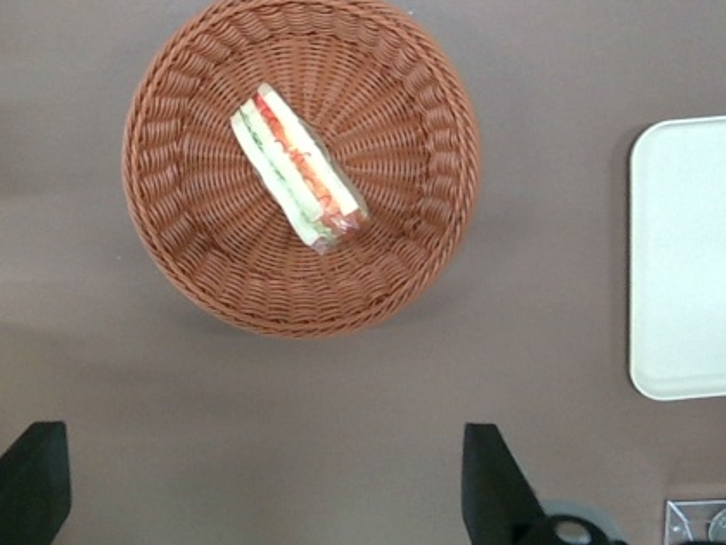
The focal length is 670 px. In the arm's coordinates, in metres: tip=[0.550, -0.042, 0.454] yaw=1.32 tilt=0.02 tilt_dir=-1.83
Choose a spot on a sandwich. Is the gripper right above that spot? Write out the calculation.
Sandwich: at (299, 166)
Where the gripper would land: (311, 216)
Offset right in the image ~ -0.010 m
Offset up in the image ~ 0.034 m
Image right, in the arm's axes = (cos(yaw), sin(yaw)) = (cos(1.32), sin(1.32)) = (0.248, 0.969)
Image up, in the arm's axes = (-sin(yaw), cos(yaw)) = (-0.969, 0.248)
Move = offset right * image right + offset up * image up = -0.010 * (0.248, 0.969) + 0.034 * (-0.969, 0.248) = (-0.035, -0.001) m
New position = tip + move = (0.550, -0.042) + (-0.035, -0.001) = (0.515, -0.043) m
Length of the move = sqrt((-0.035)**2 + (-0.001)**2) = 0.035 m
Lined up (within 0.02 m)? 0.035 >= 0.02, so no
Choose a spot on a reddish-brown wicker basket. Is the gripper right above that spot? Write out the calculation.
Reddish-brown wicker basket: at (178, 244)
Where the gripper would land: (311, 216)
Offset right in the image ~ -0.119 m
Offset up in the image ~ -0.040 m
Image right, in the arm's axes = (cos(yaw), sin(yaw)) = (cos(1.32), sin(1.32)) = (0.248, 0.969)
Image up, in the arm's axes = (-sin(yaw), cos(yaw)) = (-0.969, 0.248)
Move = offset right * image right + offset up * image up = -0.119 * (0.248, 0.969) + (-0.040) * (-0.969, 0.248) = (0.009, -0.125) m
New position = tip + move = (0.550, -0.042) + (0.009, -0.125) = (0.559, -0.167) m
Length of the move = sqrt(0.009**2 + (-0.125)**2) = 0.125 m
Lined up (within 0.02 m)? 0.125 >= 0.02, so no
